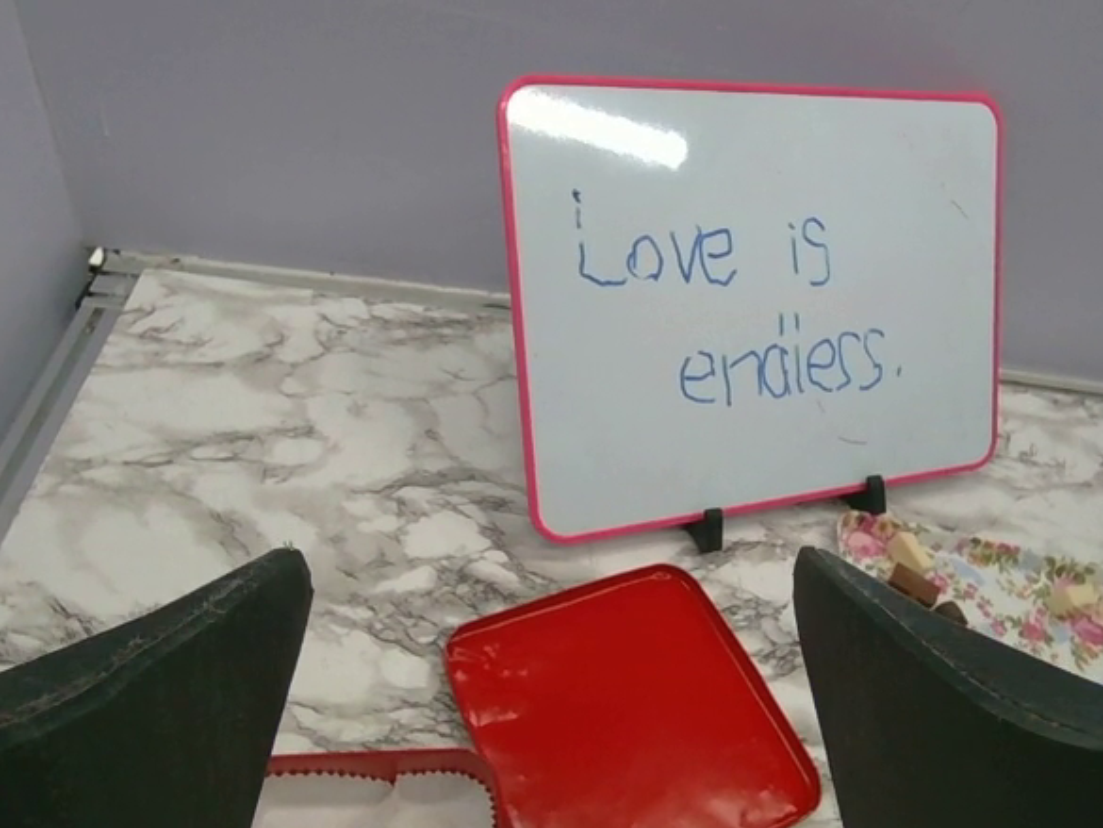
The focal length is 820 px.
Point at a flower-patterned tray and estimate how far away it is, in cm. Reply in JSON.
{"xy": [1000, 579], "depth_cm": 63.9}
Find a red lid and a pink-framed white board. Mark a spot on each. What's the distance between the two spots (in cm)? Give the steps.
Red lid: at (632, 736), depth ≈ 48.7 cm
Pink-framed white board: at (755, 225), depth ≈ 57.5 cm
Offset in the image plane ≈ 34.3 cm
Depth offset = 57.5 − 48.7 = 8.8 cm
Total distance = √(offset in the image plane² + depth offset²) = √(34.3² + 8.8²) = 35.4 cm
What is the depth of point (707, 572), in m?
0.587
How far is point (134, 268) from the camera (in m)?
0.690
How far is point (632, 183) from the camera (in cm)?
53.6
